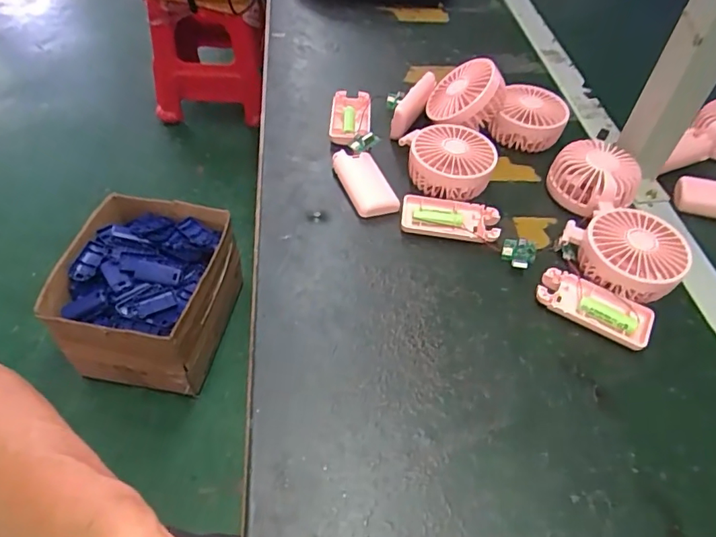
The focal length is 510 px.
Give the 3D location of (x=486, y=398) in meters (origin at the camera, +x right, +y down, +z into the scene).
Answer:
(0.099, 0.099, 0.392)

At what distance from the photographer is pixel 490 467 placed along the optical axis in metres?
0.36

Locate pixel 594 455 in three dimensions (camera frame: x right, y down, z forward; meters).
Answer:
(0.171, 0.135, 0.369)

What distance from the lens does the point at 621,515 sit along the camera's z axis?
1.121 feet

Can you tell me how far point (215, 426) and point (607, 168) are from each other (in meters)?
0.93

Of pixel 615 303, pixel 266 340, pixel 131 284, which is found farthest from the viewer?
pixel 131 284

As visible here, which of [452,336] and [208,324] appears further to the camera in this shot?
[208,324]

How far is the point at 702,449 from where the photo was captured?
0.38m

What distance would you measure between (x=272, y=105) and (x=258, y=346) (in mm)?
340

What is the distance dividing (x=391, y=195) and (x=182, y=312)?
0.66 metres

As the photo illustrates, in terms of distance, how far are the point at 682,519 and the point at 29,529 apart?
0.40 m

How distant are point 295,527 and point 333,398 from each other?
91 millimetres

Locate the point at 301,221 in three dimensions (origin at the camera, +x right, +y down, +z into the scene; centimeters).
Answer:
(-5.4, -4.5, 48.9)

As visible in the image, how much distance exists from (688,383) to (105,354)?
0.99 m

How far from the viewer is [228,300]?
45.35 inches

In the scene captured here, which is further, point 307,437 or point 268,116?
point 268,116

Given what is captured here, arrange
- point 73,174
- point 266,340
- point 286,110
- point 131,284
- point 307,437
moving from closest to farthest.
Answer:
point 307,437 → point 266,340 → point 286,110 → point 131,284 → point 73,174

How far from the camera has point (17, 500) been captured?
0.921 feet

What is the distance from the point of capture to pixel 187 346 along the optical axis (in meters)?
0.94

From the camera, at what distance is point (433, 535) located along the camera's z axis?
0.33 m

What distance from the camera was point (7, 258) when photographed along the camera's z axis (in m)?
1.33

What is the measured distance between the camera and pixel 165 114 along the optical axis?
1.77 metres
